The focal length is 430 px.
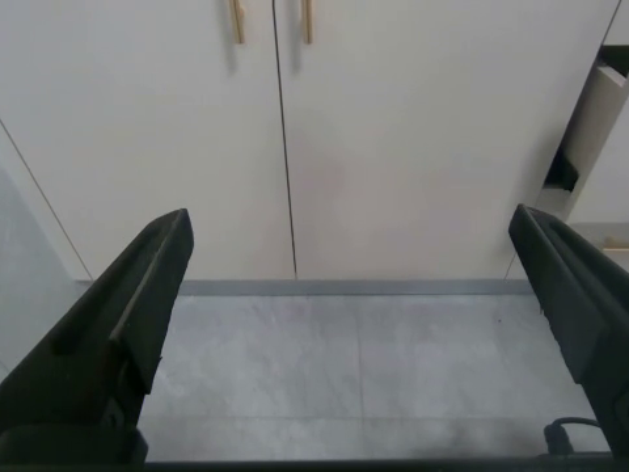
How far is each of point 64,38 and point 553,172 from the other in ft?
2.352

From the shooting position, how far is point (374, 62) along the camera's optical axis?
54.6 centimetres

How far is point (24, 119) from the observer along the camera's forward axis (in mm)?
598

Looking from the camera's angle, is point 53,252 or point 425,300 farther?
point 425,300

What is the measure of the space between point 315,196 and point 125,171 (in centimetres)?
29.5

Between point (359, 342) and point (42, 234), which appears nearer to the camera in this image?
point (42, 234)

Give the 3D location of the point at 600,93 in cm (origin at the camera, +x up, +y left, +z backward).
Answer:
(19.2, -38.6, -56.5)

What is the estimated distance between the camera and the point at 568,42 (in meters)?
0.530

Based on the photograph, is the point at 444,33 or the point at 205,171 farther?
the point at 205,171

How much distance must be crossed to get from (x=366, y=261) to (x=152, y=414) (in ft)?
1.542

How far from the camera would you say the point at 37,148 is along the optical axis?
62.9cm

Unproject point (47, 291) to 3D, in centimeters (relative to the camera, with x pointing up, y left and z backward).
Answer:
(-9.8, 46.7, -75.1)

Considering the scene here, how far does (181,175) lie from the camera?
26.17 inches

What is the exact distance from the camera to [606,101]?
0.554 metres

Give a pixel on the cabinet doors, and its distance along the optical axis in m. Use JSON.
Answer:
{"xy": [291, 118], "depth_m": 0.599}

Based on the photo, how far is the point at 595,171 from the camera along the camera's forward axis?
58.6 centimetres

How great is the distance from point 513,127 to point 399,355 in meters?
0.467

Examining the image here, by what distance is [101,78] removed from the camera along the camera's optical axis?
558 mm
